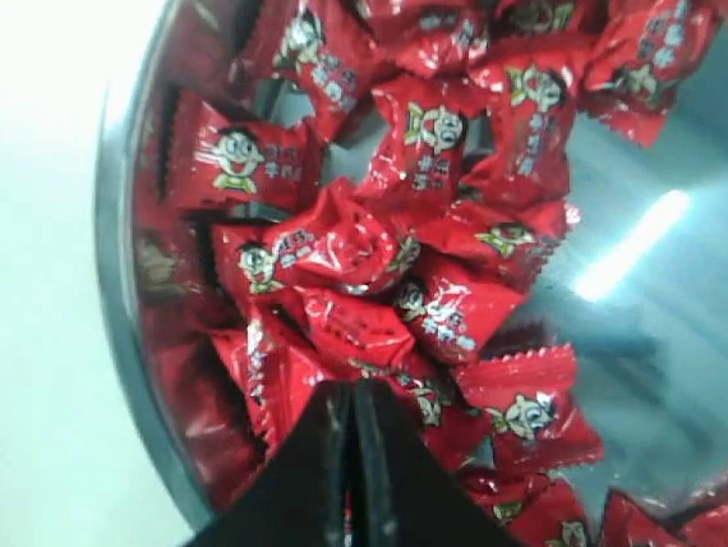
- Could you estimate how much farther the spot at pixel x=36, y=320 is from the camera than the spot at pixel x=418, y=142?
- approx. 0.051 m
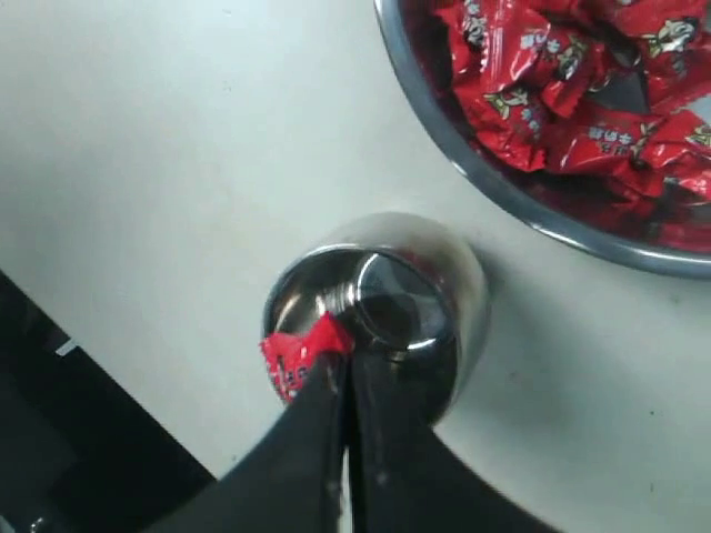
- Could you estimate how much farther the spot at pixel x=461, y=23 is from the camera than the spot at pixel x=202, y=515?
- approx. 0.134 m
